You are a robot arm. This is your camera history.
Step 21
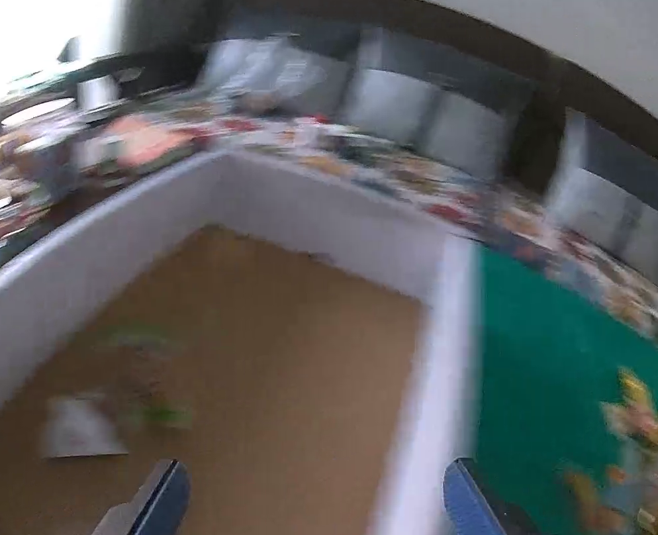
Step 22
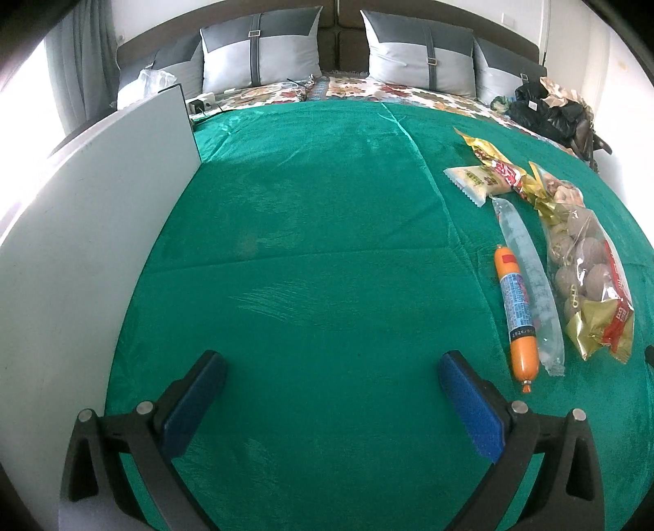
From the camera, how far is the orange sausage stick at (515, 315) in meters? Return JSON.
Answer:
{"result_m": 0.110}
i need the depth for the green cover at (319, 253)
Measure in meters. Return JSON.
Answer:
{"result_m": 0.149}
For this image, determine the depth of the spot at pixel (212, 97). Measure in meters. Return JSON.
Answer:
{"result_m": 0.665}
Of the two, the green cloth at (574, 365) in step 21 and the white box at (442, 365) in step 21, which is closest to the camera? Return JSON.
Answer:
{"result": "white box"}
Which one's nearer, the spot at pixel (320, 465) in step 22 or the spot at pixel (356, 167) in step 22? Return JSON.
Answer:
{"result": "spot at pixel (320, 465) in step 22"}
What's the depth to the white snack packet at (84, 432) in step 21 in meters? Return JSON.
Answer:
{"result_m": 0.222}
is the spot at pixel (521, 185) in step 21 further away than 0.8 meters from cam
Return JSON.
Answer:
{"result": true}
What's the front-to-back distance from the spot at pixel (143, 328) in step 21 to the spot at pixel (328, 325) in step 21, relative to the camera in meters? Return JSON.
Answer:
{"result_m": 0.074}
